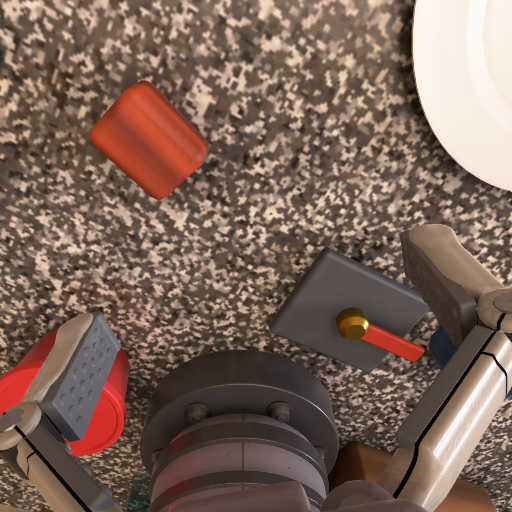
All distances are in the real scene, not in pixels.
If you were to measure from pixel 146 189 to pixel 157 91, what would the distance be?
0.218 feet

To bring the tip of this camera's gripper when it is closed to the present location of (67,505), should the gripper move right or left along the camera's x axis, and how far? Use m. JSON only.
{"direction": "left", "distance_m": 0.032}

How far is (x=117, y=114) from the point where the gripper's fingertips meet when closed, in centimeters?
18.6

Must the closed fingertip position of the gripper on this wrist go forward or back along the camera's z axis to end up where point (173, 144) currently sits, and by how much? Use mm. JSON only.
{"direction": "forward", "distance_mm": 142}

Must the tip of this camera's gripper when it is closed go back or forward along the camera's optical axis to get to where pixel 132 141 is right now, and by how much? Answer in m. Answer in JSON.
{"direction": "forward", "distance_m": 0.140}

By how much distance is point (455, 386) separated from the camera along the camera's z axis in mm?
72

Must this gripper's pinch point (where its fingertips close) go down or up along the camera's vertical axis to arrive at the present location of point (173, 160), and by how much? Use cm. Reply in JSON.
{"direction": "up", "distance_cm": 7.4}

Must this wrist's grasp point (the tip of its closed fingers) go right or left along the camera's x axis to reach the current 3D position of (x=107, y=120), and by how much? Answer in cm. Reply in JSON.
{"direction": "left", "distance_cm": 9.2}

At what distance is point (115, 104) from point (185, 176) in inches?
2.42

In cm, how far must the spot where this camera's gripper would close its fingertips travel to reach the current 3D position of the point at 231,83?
21.3

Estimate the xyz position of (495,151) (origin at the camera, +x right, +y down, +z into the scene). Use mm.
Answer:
(176, -77, 308)

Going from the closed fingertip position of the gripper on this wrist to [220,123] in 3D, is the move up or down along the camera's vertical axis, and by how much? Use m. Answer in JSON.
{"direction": "up", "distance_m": 0.108}

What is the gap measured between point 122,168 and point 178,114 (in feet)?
0.18

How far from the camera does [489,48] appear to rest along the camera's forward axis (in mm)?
283

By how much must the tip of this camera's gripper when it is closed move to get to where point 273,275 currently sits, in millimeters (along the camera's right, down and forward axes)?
(17, 7, 247)

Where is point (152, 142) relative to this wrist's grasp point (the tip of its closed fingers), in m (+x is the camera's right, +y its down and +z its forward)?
(-0.065, -0.084, 0.141)

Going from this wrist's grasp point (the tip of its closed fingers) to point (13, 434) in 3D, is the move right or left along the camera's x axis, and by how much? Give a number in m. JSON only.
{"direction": "left", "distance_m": 0.052}

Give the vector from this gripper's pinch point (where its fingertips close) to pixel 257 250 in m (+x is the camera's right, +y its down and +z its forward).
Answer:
(0.003, -0.015, 0.234)

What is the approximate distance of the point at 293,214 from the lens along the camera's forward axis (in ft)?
1.14

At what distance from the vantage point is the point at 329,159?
324 millimetres
